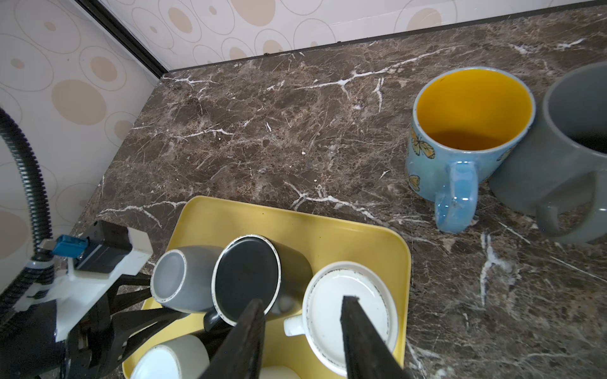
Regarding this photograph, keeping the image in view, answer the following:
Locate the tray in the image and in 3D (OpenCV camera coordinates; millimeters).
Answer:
[328,230], at (36, 56, 294)

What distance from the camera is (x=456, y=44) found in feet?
1.123

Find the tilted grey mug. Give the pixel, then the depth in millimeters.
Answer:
[184,279], 225 millimeters

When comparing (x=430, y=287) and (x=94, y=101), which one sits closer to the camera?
(x=430, y=287)

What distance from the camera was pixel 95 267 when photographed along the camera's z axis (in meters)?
0.180

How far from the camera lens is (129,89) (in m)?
0.653

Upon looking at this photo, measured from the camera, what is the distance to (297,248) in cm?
30.1

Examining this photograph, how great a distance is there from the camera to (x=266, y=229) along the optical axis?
1.084 ft

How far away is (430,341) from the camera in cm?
21.8

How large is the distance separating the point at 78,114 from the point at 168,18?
33.4cm

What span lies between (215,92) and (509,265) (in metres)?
0.611

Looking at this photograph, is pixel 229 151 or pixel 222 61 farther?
pixel 222 61

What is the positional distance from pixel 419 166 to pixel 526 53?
261 mm

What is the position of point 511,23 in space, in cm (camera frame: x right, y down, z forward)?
(31.8, -23.5, 32.3)

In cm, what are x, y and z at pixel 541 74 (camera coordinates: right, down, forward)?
(31.6, -14.1, 28.0)

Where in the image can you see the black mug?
(246, 279)

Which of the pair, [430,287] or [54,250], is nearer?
[54,250]

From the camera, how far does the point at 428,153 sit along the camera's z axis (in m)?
0.192

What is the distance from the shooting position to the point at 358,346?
0.068m

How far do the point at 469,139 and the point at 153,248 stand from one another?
0.529 m
